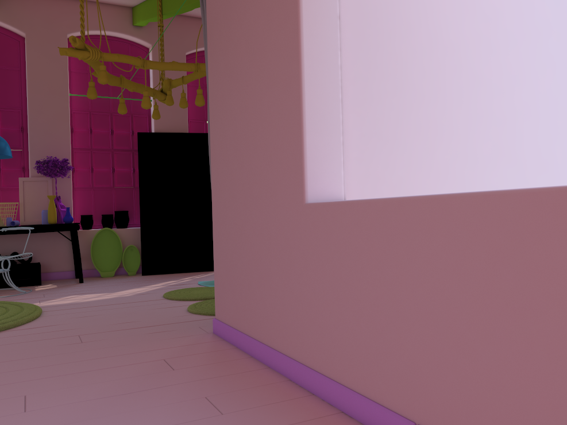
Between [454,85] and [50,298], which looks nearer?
[454,85]

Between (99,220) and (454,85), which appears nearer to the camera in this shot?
(454,85)

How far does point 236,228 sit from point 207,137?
17.0ft

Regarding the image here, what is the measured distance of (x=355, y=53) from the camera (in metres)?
2.76

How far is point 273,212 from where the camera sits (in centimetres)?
284

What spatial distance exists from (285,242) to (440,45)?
1.51m

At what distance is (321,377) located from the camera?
2.38 meters

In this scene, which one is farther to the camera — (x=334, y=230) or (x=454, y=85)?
(x=454, y=85)

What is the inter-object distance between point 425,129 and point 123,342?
2.48 metres

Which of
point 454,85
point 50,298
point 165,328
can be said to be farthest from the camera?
point 50,298

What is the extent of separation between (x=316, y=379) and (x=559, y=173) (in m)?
2.32

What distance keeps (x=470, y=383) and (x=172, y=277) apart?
613cm

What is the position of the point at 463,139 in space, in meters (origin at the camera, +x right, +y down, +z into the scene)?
(1.10, -0.45, 3.11)

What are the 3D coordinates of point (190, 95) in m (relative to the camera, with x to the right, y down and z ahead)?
(-1.56, -1.96, 8.57)

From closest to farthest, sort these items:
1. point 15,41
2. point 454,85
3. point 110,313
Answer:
point 454,85
point 110,313
point 15,41

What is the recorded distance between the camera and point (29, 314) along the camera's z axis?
14.8 ft

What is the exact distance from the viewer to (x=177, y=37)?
8263 mm

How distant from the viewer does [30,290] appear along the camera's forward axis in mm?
6383

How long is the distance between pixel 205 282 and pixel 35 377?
11.6 ft

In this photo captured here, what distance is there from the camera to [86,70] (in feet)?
25.7

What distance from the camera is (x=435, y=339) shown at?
5.66 ft

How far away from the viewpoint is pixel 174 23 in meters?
8.24

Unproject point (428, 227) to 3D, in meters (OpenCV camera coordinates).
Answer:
(0.50, 0.05, 1.74)
